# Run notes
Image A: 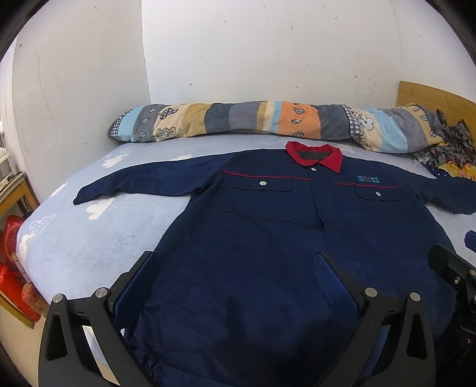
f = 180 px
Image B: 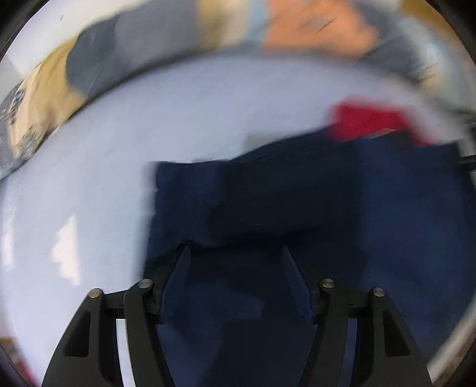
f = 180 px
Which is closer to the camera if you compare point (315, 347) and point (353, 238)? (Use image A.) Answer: Should be point (315, 347).
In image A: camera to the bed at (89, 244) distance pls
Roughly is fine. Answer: Depth: 272 millimetres.
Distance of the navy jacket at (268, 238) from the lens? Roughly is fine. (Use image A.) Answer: Somewhere near 237 millimetres.
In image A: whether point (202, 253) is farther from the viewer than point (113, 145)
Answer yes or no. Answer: No
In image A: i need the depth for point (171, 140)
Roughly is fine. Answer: Depth: 747 millimetres.
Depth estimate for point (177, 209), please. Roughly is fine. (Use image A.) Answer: Estimated at 347 millimetres.
